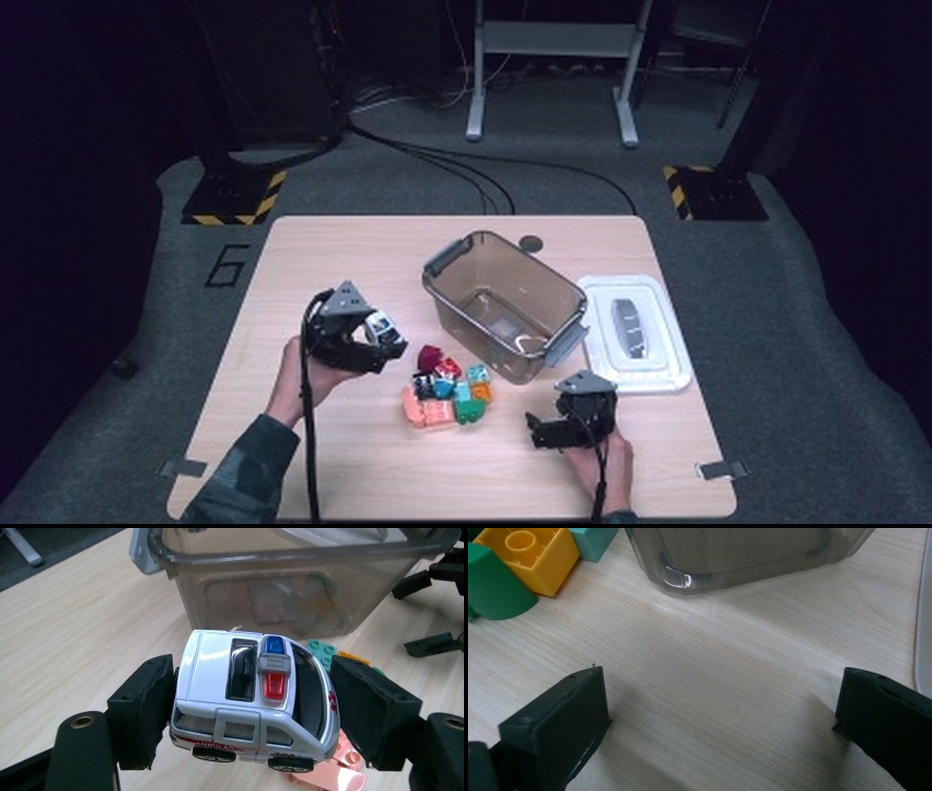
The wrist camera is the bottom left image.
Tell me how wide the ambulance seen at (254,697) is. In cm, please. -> 5.7 cm
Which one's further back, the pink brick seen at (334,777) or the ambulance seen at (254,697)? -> the pink brick
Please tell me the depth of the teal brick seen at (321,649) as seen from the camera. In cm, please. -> 25.3 cm
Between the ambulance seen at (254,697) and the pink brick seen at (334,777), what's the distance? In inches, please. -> 5.6 in
